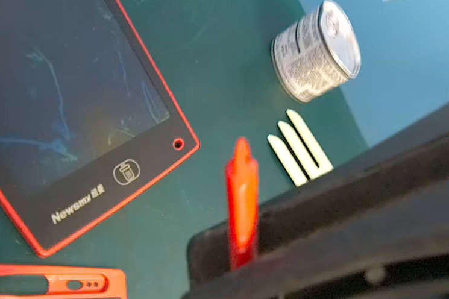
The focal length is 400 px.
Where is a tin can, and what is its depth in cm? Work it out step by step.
Location: (314, 47)
Edges: (276, 71), (353, 31)
Apparent span = √((353 − 276)² + (71 − 31)²) = 87 px
True span ≈ 8.9 cm
Depth = focal length × true span / apparent span = 400 × 8.9 / 87 = 40.9 cm
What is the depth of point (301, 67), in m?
0.391
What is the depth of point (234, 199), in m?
0.061
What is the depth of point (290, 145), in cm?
38.9
